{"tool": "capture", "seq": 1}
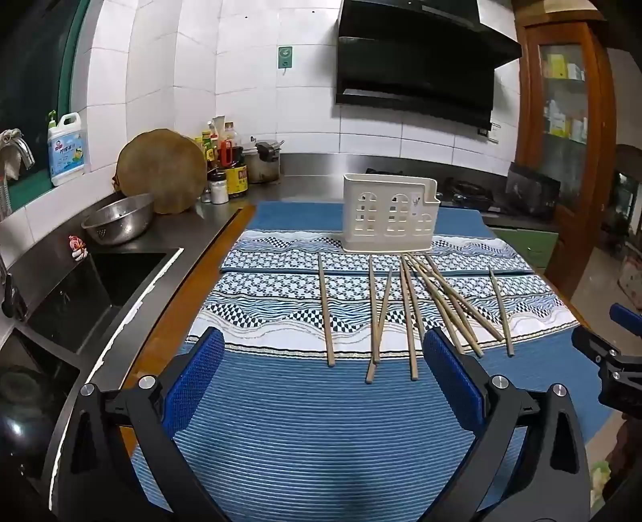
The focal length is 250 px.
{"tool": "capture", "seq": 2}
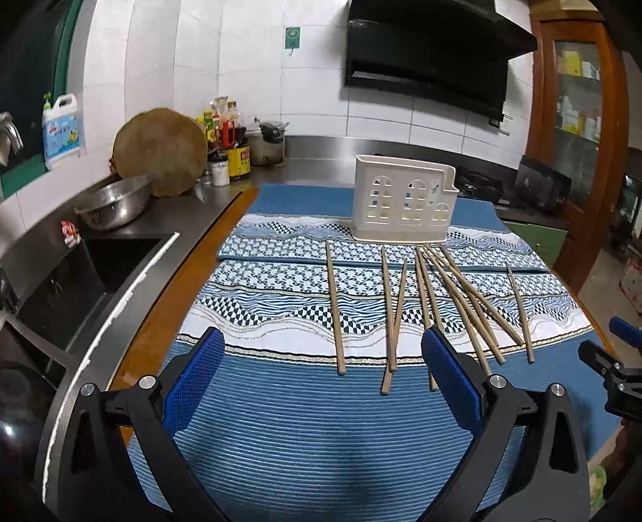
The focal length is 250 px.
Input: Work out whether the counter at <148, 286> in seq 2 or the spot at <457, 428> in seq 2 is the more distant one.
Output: counter at <148, 286> in seq 2
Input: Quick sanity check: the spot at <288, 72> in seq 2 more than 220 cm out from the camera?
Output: Nope
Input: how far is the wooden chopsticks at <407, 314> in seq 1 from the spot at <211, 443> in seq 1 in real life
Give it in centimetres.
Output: 29.1
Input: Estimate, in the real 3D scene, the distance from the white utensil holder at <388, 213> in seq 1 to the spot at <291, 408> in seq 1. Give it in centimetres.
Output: 35.8
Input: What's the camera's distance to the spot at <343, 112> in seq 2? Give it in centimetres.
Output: 104.9
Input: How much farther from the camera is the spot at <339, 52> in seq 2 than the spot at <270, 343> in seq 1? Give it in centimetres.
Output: 58.1
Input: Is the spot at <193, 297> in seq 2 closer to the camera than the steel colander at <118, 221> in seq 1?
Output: Yep
